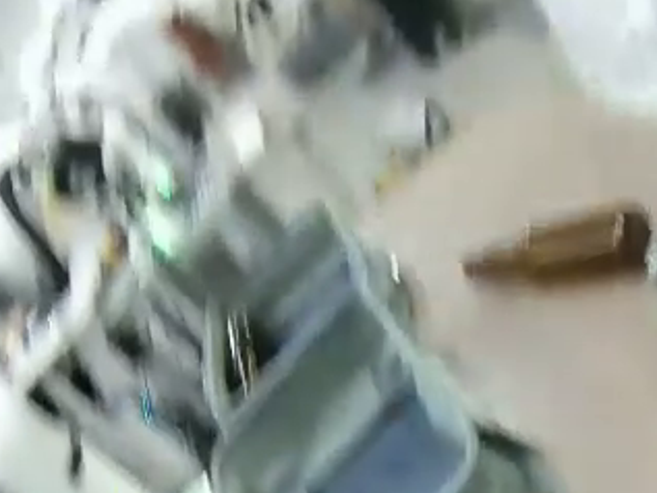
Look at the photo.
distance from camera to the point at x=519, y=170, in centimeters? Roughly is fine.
86 cm.
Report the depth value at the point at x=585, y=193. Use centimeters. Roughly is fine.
73 cm.
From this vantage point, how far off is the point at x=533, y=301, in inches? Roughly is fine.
26 in.
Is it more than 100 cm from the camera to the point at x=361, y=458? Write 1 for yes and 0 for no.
0
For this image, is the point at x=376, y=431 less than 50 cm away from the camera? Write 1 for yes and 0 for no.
0
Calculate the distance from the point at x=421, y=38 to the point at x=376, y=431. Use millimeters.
3556 mm.
